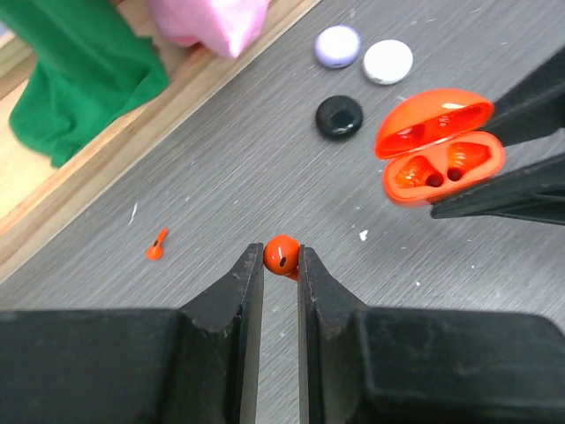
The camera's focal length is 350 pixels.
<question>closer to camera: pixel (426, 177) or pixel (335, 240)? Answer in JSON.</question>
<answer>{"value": "pixel (426, 177)"}</answer>
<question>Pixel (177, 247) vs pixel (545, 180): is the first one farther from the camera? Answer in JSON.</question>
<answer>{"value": true}</answer>
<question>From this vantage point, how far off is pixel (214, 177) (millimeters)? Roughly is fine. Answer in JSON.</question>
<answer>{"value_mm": 367}</answer>
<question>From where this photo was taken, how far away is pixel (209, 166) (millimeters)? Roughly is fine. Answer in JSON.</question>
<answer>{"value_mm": 372}</answer>
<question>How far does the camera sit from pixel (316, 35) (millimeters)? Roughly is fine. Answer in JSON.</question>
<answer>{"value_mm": 405}</answer>
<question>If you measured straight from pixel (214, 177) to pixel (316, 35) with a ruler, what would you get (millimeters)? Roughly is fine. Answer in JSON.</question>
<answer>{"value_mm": 208}</answer>
